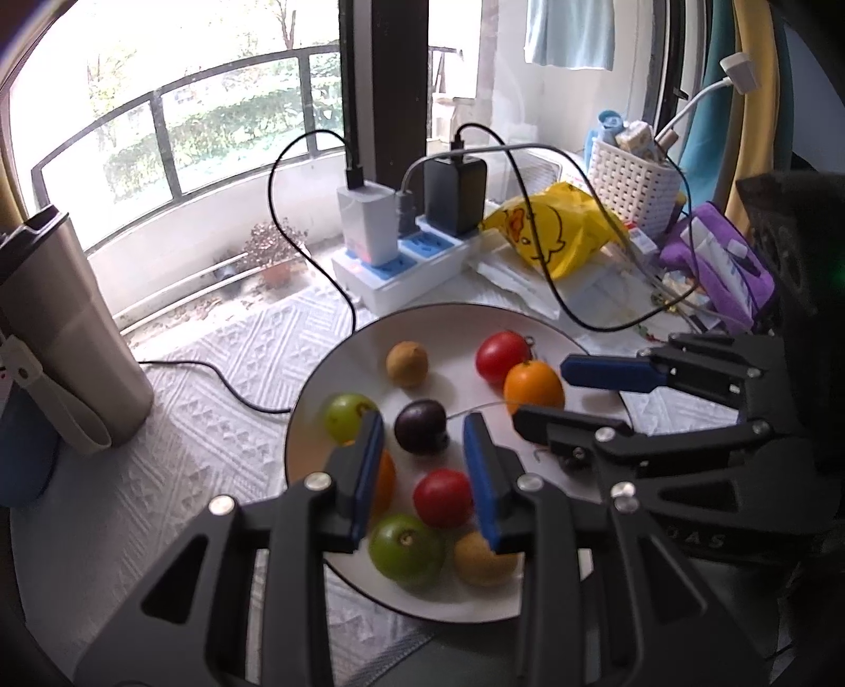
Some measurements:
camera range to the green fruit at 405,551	10.4 cm
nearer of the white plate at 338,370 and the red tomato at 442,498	the red tomato
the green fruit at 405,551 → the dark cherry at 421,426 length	5.9 cm
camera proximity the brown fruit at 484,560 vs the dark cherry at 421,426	the brown fruit
